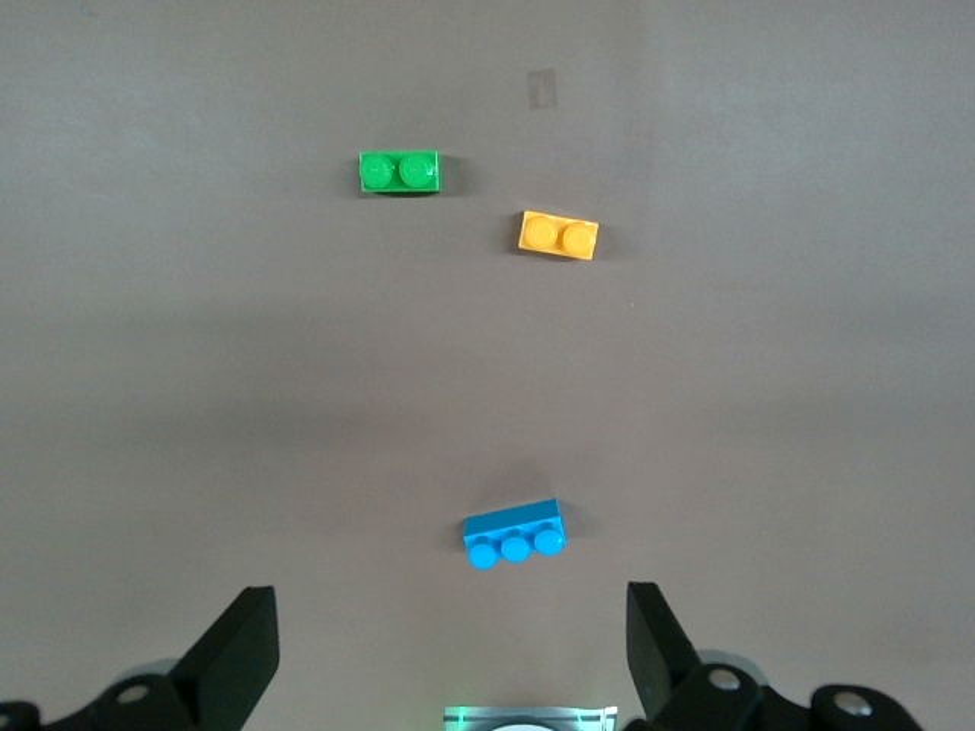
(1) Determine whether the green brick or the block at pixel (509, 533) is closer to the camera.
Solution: the green brick
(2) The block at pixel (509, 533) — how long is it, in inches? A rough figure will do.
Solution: 4 inches
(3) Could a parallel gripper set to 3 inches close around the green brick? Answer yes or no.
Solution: yes
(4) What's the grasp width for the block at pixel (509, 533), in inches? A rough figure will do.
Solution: 2 inches
